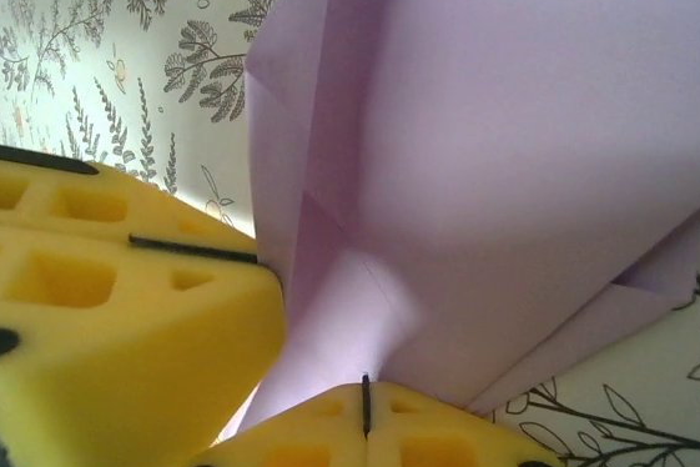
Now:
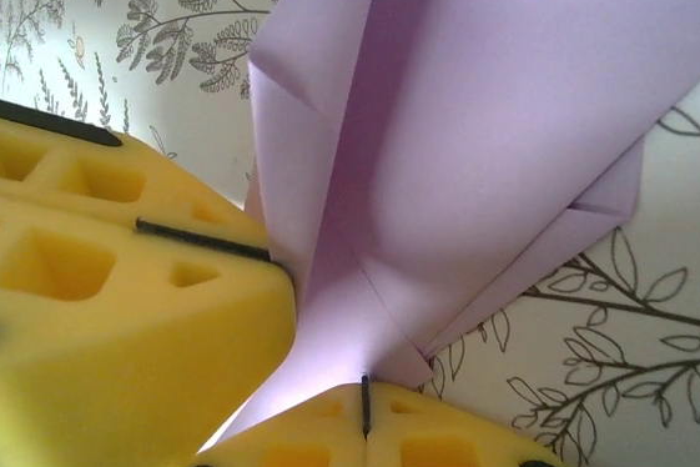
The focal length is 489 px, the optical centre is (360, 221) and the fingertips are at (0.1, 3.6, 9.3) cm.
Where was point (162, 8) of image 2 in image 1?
[223, 40]
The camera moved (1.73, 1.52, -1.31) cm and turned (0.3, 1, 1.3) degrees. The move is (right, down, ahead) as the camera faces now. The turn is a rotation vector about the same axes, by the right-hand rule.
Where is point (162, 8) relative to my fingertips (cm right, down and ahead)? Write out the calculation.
In image 1: (223, 40)
Lens distortion: small
Without the rotation = (223, 40) rotated by (-0.3, -1, -1.3) degrees = (210, 45)
Shift in x = 210 - 162 = 48 px
Pixels from centre = 210 - 360 = -150 px
Depth = (focal length * move right - pixels from centre * move ahead) / shift = (489 * 1.73 - (-150) * (-1.31)) / 48 = (845.97 - 196.5) / 48 = 649.47 / 48 = 13.5 cm
Right of the camera = (x - centre x) * depth / focal length = (162 - 360) * 13.5 / 489 = -5.5 cm
Down from the camera = (y - centre y) * depth / focal length = (8 - 221) * 13.5 / 489 = -5.9 cm
From the fingertips = (right, down, depth) - fingertips = (-5.5, -5.9, 13.5) - (0.1, 3.6, 9.3) = (-5.6, -9.5, 4.2) cm
Between the fingers? no
